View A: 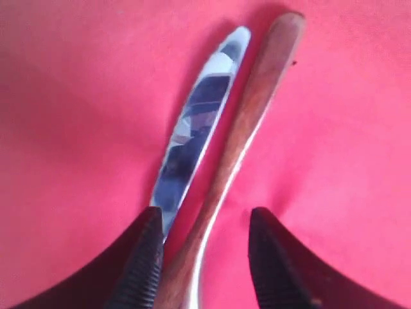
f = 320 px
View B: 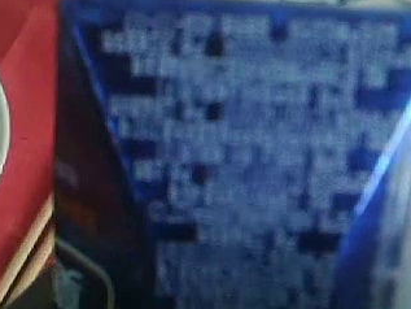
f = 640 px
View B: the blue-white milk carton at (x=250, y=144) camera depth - 65 mm.
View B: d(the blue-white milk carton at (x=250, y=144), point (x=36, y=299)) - 48 mm.
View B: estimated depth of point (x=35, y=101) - 383 mm.
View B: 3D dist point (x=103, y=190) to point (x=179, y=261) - 11 mm.
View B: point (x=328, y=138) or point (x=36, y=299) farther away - Point (x=36, y=299).
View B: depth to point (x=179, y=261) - 69 mm.
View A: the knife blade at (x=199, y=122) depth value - 141 mm.
